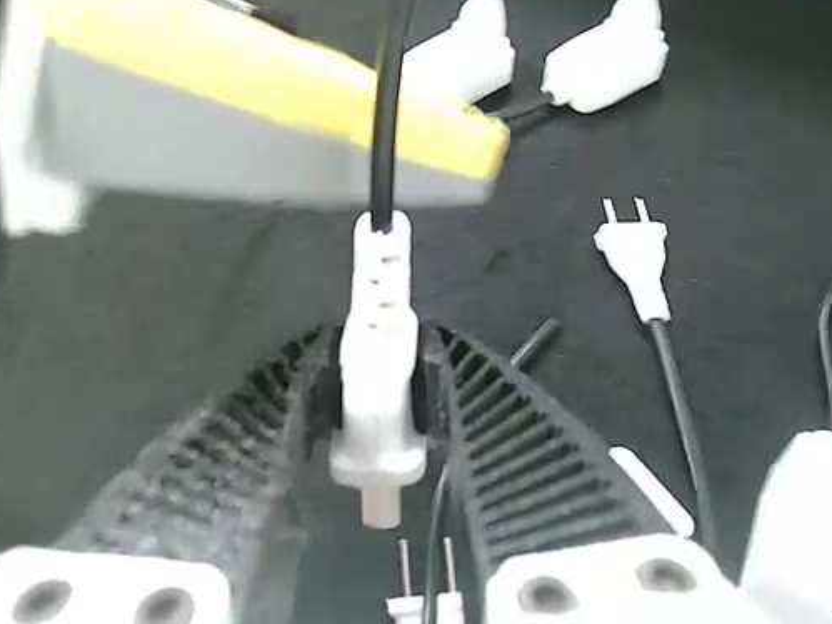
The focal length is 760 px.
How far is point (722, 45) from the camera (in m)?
0.341
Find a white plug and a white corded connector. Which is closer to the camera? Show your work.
White plug: at (375, 449), depth ≈ 11.9 cm
White corded connector: at (617, 57), depth ≈ 32.1 cm
Compare the depths: 11.9 < 32.1
Answer: white plug
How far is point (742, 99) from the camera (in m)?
0.322
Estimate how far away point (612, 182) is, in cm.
29.6
